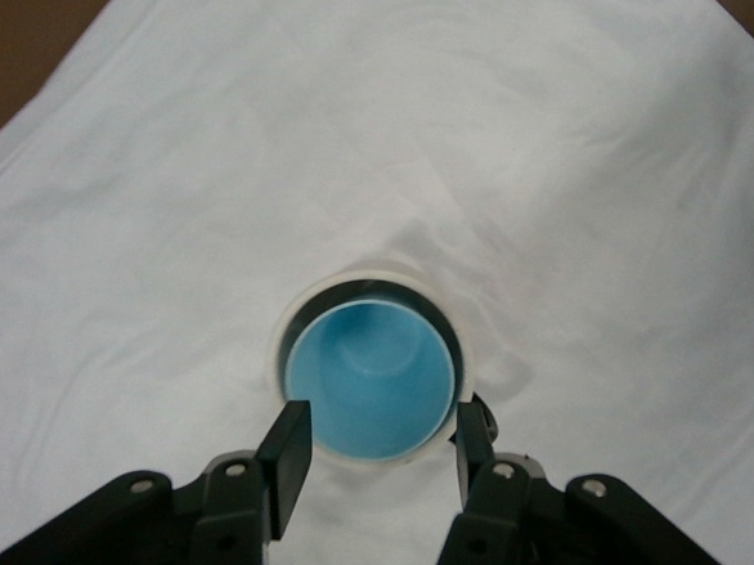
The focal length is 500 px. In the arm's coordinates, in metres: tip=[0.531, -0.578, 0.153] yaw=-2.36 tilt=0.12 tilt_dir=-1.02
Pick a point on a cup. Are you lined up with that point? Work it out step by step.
Cup: at (367, 379)
Spot straight below the gripper: (389, 386)
Error right in the picture ≈ -0.011 m
Error up in the picture ≈ 0.004 m
Picture right, in the arm's axes = (cos(yaw), sin(yaw)) = (cos(-2.36), sin(-2.36)) = (-0.710, -0.704)
Picture up, in the arm's axes = (-sin(yaw), cos(yaw)) = (0.704, -0.710)
Move = error right · picture right + error up · picture up = -0.011 · (-0.710, -0.704) + 0.004 · (0.704, -0.710) = (0.011, 0.005) m
Goal = tip + move = (0.531, -0.578) + (0.011, 0.005) = (0.542, -0.573) m
Length of the move = √(0.011² + 0.005²) = 0.012 m
Lined up (within 0.02 m)? 0.012 < 0.02, so yes
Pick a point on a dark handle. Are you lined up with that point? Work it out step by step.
Dark handle: at (479, 408)
Spot straight below the gripper: (389, 386)
Error right in the picture ≈ 0.030 m
Error up in the picture ≈ 0.016 m (measured parallel to the ground, though from here the point appears below the landing spot)
Picture right, in the arm's axes = (cos(yaw), sin(yaw)) = (cos(-2.36), sin(-2.36)) = (-0.710, -0.704)
Picture up, in the arm's axes = (-sin(yaw), cos(yaw)) = (0.704, -0.710)
Move = error right · picture right + error up · picture up = 0.030 · (-0.710, -0.704) + 0.016 · (0.704, -0.710) = (-0.010, -0.032) m
Goal = tip + move = (0.531, -0.578) + (-0.010, -0.032) = (0.521, -0.610) m
Length of the move = √((-0.010)² + (-0.032)²) = 0.034 m
Lined up (within 0.02 m)? 0.034 ≥ 0.02, so no
